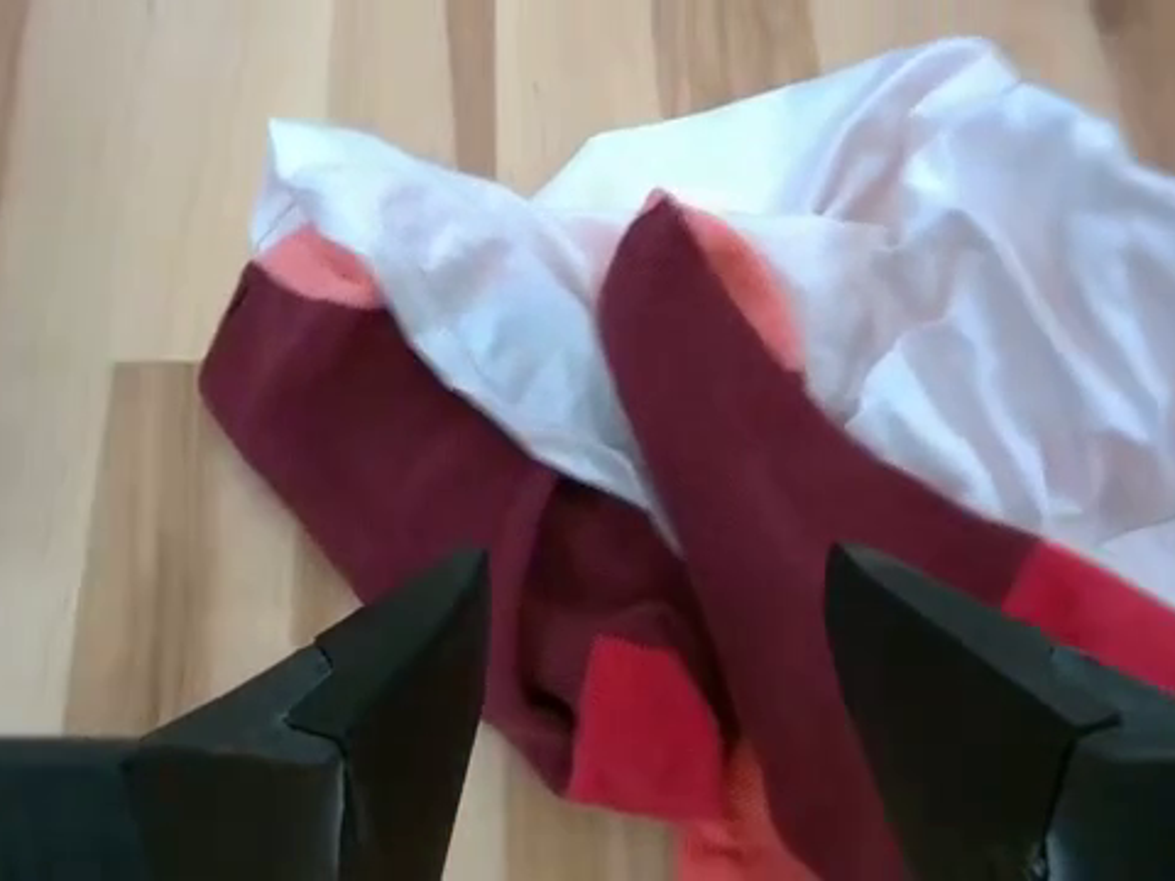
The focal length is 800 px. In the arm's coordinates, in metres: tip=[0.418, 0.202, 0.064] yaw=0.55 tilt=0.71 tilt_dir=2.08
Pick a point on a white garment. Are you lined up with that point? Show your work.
White garment: pixel (1068, 358)
Going straight down, the gripper lands at: (628, 622)
Offset right in the image ≈ 0.081 m
Offset up in the image ≈ 0.046 m
Image right, in the arm's axes = (cos(yaw), sin(yaw)) = (cos(0.55), sin(0.55)) = (0.853, 0.523)
Image up, in the arm's axes = (-sin(yaw), cos(yaw)) = (-0.523, 0.853)
Move = offset right × image right + offset up × image up = 0.081 × (0.853, 0.523) + 0.046 × (-0.523, 0.853) = (0.045, 0.082) m
New position = tip + move = (0.418, 0.202) + (0.045, 0.082) = (0.463, 0.284) m
Distance to move = √(0.045² + 0.082²) = 0.094 m
Lined up (within 0.02 m)? 0.094 ≥ 0.02, so no
